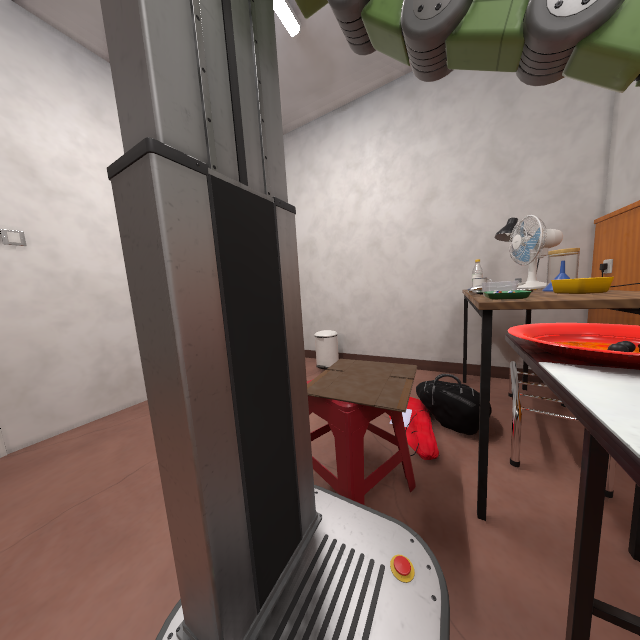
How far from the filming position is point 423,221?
6.725 ft

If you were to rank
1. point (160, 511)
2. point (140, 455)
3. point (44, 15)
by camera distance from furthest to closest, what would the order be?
point (44, 15) > point (140, 455) > point (160, 511)

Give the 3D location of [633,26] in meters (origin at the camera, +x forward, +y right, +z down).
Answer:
(0.260, 0.355, -0.332)

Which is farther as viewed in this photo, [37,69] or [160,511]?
[37,69]

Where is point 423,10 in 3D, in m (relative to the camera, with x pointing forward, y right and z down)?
(0.340, 0.153, -0.457)

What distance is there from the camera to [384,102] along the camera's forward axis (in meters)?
2.067

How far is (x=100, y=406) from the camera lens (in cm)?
168.5

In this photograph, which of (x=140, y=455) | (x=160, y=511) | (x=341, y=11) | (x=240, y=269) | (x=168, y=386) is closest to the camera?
(x=168, y=386)

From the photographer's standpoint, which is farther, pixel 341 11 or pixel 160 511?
pixel 160 511

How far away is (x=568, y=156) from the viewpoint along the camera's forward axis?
1568mm

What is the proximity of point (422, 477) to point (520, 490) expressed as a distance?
35.6 cm

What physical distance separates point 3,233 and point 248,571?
212.5 cm

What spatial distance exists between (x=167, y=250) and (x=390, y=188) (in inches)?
92.51

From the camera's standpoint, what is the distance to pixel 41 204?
4.709 feet

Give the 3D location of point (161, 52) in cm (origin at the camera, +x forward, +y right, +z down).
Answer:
(26.6, -18.3, -31.0)

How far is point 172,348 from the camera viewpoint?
289mm

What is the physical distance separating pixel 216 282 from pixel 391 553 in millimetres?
661

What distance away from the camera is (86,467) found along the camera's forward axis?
1.184m

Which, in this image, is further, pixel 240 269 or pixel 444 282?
pixel 444 282

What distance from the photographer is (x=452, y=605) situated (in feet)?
1.947

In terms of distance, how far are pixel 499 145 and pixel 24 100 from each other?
3.138 m

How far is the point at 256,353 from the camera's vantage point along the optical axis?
394 millimetres

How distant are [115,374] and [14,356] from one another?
510 millimetres
